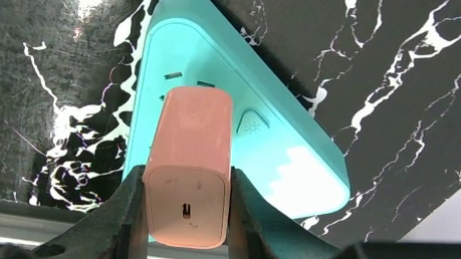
1. Is the teal triangular power strip to the right of the pink plug or to the left of it, in the image?
right
2. Robot gripper fingers open to 0.5 inches: is the pink plug too wide to fit between them?
yes
3. So to get the teal triangular power strip to the pink plug, are we moving it closer to the camera or farther from the camera?
closer
